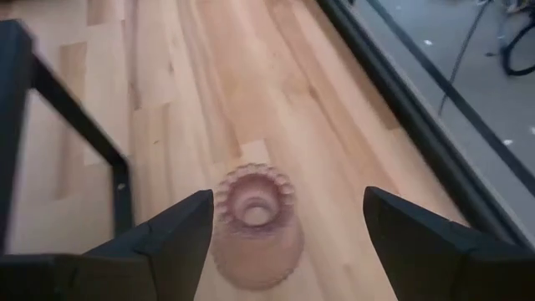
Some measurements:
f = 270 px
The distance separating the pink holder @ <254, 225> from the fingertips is 32 millimeters.
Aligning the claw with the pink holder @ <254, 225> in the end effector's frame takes 16 millimeters to the left and 24 millimeters down.
